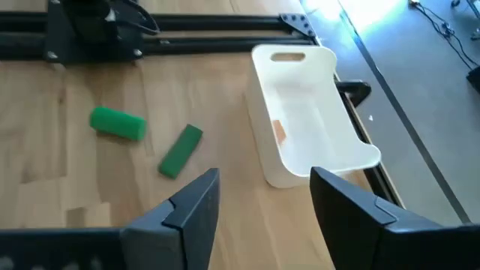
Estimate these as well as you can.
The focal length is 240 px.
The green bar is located 0.232 meters from the end effector's fingertips.
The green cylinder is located 0.262 meters from the end effector's fingertips.
